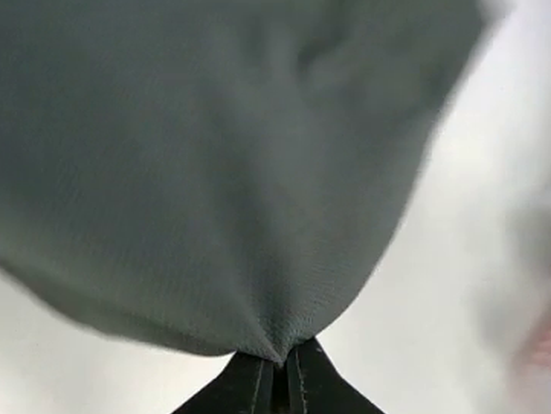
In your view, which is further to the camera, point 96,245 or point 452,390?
point 452,390

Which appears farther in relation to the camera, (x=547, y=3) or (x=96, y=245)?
(x=547, y=3)

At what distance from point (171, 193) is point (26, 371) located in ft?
0.39

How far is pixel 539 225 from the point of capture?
0.43 meters

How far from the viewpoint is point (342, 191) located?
0.32 metres

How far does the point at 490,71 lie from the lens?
1.288 ft

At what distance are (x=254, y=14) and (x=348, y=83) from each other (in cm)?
6.5

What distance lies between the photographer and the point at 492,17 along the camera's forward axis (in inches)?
15.28

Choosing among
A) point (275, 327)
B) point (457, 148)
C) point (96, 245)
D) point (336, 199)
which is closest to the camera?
point (275, 327)

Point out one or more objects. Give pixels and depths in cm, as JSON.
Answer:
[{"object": "cloth", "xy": [147, 104], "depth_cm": 29.1}]

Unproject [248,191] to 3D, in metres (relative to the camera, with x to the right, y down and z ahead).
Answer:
(-0.013, -0.007, 0.286)

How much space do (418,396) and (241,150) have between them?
0.714ft

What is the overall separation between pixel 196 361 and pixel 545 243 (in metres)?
0.27

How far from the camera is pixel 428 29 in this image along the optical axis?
36.9 centimetres

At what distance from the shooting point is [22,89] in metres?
0.27

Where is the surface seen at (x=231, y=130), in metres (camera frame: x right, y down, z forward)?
(-0.022, -0.038, 0.306)

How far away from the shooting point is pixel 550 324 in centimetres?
43.7

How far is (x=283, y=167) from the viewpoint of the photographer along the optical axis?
0.31m
